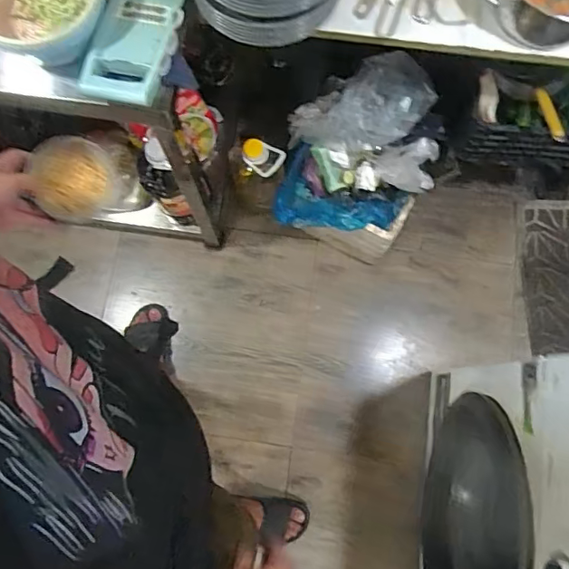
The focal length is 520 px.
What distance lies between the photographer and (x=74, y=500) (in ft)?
0.850

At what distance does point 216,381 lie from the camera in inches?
62.73

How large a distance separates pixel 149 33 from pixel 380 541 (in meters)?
1.416

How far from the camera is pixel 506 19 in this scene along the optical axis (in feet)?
2.816

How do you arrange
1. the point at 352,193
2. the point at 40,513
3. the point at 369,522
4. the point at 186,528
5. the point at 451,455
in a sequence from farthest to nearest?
the point at 369,522
the point at 352,193
the point at 451,455
the point at 186,528
the point at 40,513

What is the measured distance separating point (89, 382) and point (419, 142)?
1.089 m

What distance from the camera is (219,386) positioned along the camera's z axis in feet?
5.223

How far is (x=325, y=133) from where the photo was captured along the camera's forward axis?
1271 millimetres

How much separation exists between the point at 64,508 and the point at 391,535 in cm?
145.8

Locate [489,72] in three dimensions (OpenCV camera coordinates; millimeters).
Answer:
(457, -471, 1132)

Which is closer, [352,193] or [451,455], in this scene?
[451,455]

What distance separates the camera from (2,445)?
23.7 centimetres

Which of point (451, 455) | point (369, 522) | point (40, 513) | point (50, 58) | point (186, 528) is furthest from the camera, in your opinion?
point (369, 522)

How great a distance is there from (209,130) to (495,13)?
2.869 feet

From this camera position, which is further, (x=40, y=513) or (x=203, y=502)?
(x=203, y=502)

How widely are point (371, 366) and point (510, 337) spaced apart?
0.427 metres

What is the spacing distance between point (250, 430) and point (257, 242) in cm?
57.4

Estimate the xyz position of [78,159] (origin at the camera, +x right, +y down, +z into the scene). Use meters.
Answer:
(-0.293, -0.177, 0.734)

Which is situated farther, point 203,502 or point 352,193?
point 352,193

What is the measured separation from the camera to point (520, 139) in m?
1.191

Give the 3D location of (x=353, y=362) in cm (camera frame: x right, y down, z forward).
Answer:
(20.9, 23.5, 158.7)

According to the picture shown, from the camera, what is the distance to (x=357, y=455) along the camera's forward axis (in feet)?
5.248

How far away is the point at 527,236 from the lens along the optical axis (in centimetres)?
166.1
